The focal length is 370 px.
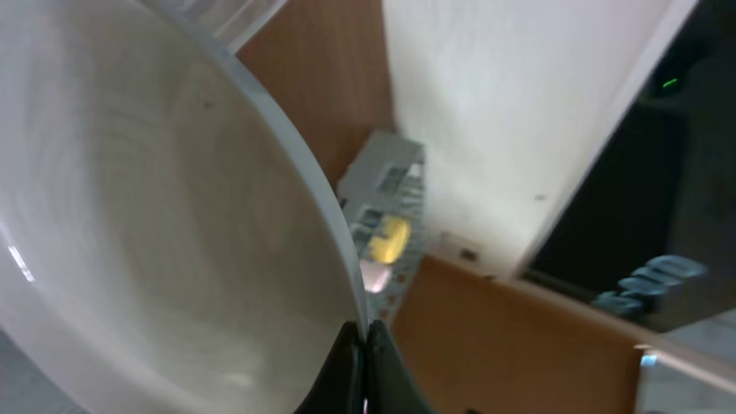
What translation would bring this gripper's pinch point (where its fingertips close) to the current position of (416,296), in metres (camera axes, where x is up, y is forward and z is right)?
(-0.224, 1.001, 0.139)

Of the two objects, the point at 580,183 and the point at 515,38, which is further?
the point at 580,183

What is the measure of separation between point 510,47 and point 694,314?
2.736ft

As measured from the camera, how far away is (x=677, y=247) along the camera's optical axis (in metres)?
0.72

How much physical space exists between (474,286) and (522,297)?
13.5 cm

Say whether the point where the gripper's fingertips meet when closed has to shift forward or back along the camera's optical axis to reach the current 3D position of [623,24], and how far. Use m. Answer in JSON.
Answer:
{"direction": "forward", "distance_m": 0.347}

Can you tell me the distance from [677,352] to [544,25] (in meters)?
0.91

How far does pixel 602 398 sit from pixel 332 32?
1032 millimetres

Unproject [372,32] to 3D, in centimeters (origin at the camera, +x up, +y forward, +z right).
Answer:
(26.9, 57.0, 0.3)

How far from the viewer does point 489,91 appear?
0.62m

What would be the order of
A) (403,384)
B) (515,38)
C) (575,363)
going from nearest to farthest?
(403,384) → (515,38) → (575,363)

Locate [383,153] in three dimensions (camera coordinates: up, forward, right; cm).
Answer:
(10.1, 69.4, 2.5)

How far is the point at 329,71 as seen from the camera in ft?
1.66

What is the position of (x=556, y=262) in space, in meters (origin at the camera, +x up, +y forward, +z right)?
(-0.143, 0.976, 0.489)

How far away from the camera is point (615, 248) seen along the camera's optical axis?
81.2 centimetres

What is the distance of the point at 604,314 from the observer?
3.314 ft

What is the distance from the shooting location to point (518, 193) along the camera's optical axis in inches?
32.10

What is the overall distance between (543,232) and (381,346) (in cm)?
91.6

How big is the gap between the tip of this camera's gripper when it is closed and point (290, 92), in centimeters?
40.7

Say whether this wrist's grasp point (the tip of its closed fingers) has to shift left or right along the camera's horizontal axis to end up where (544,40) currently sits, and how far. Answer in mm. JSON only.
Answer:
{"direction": "right", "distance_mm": 238}

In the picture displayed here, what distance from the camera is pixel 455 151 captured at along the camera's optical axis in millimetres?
796

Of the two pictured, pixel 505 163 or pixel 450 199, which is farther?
pixel 450 199

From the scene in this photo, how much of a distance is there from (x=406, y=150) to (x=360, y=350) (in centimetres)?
63.7

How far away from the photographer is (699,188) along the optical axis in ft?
1.93

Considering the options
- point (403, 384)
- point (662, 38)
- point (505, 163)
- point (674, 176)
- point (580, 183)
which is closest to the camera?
point (403, 384)

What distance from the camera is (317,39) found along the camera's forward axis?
459mm
